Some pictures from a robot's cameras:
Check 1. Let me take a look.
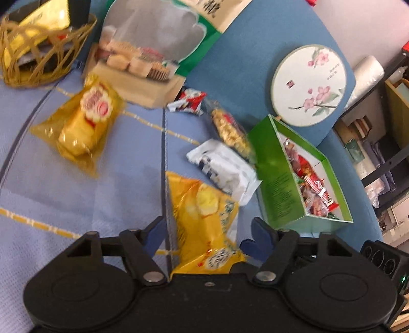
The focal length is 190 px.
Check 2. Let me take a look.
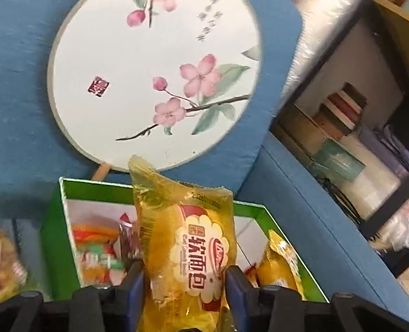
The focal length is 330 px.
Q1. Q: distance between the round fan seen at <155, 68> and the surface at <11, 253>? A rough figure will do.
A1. ~19 cm

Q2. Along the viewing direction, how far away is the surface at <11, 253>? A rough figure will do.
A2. ~21 cm

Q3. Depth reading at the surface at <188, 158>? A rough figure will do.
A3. ~35 cm

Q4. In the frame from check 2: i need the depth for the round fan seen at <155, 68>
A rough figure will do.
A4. ~27 cm

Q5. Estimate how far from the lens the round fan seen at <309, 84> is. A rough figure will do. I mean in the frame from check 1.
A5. ~32 cm

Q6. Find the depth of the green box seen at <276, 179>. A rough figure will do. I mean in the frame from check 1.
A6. ~29 cm

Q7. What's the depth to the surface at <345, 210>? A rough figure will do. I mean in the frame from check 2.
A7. ~62 cm

